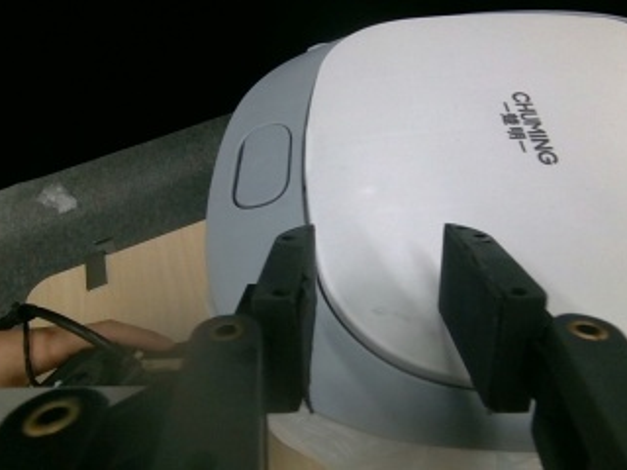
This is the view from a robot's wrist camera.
(1) State how much farther from the camera pixel [30, 190] is than pixel [561, 206]. (Unit: inches) Digits only.
Solution: 54.6
(2) Estimate the camera's range to pixel [169, 247]. (Unit: inches) Digits only.
Solution: 18.2
(3) how far pixel [592, 243] from pixel [30, 190]
(Unit: inches) Digits only.
Solution: 69.0
(4) What is the true 3D distance from pixel [428, 98] to pixel [257, 194], in inches? Digits only.
Solution: 3.0
